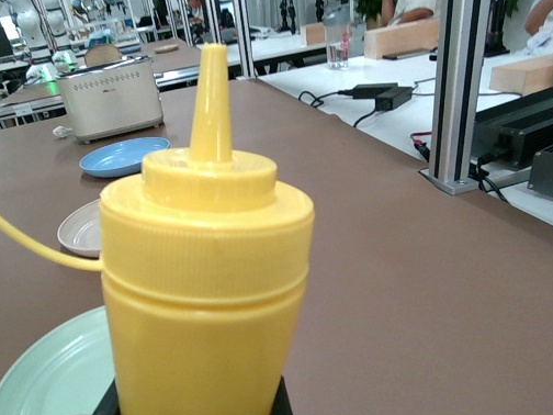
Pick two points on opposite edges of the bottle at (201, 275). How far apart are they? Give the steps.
True size ≈ 4.9 cm
Edge pixels: (101, 275), (306, 275)
Apparent size = 306 - 101 = 205 px
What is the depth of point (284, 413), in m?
0.130
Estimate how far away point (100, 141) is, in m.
1.144
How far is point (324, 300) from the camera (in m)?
0.432
